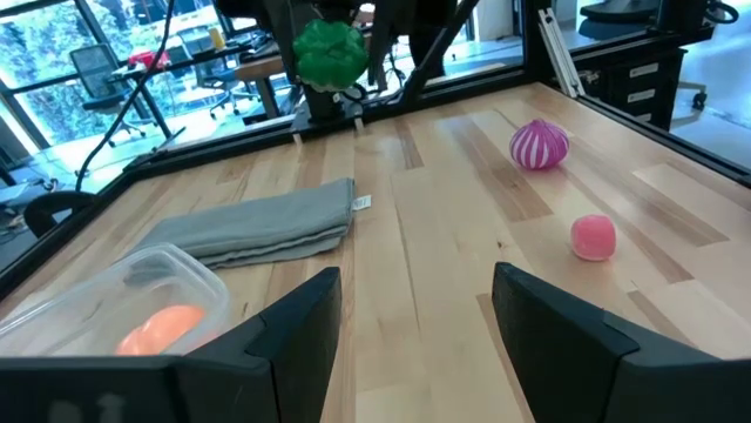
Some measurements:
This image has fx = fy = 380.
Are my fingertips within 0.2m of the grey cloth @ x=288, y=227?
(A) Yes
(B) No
B
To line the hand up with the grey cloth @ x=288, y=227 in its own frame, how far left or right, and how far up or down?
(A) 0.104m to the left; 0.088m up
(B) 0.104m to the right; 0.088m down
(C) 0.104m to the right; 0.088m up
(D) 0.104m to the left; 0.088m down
D
